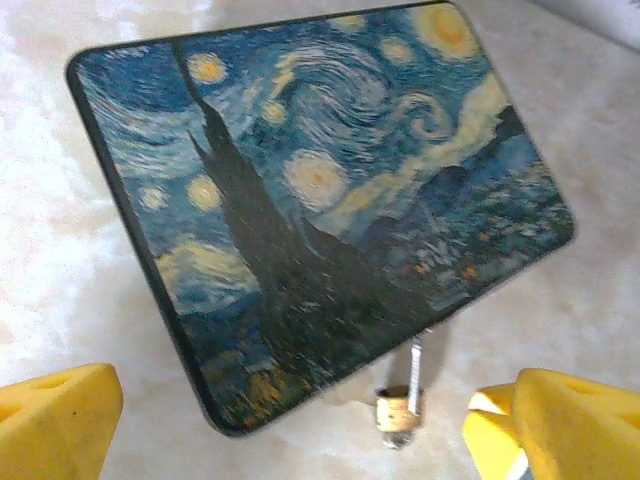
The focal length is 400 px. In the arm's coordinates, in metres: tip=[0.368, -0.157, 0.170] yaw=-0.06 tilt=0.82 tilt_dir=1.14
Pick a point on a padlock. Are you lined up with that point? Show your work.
Padlock: pixel (398, 412)
Spot straight below the gripper: (251, 375)
Gap right in the image ≈ 0.114 m
Gap up in the image ≈ -0.025 m
Image right, in the arm's axes = (cos(yaw), sin(yaw)) = (cos(-0.06), sin(-0.06)) = (0.998, -0.060)
Image up, in the arm's axes = (-sin(yaw), cos(yaw)) = (0.060, 0.998)
Move = gap right × image right + gap up × image up = 0.114 × (0.998, -0.060) + (-0.025) × (0.060, 0.998) = (0.112, -0.032) m
Target = tip + move = (0.368, -0.157) + (0.112, -0.032) = (0.480, -0.189) m
Distance to move = √(0.112² + (-0.032)²) = 0.116 m
Lined up (within 0.02 m)? 0.116 ≥ 0.02, so no
